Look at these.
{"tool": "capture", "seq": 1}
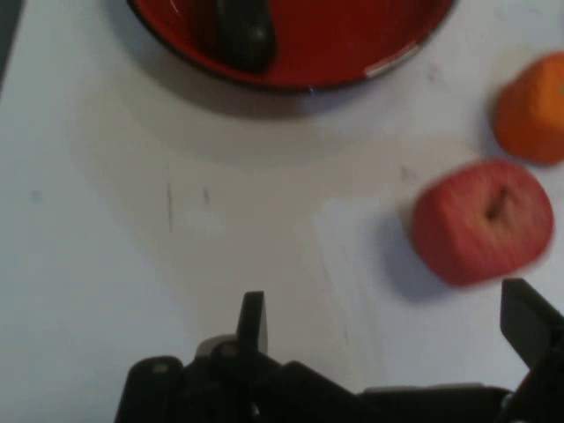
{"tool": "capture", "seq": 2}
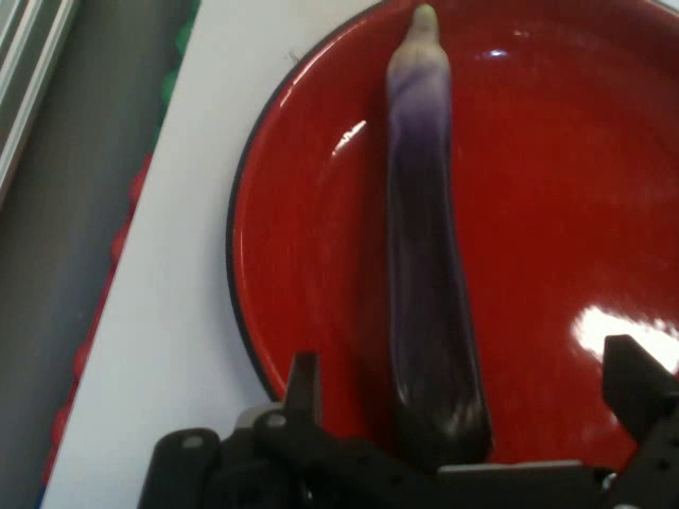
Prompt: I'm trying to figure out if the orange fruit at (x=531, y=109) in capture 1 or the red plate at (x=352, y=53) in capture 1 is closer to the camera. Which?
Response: the orange fruit

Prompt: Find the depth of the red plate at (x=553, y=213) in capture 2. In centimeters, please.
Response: about 29.5 cm

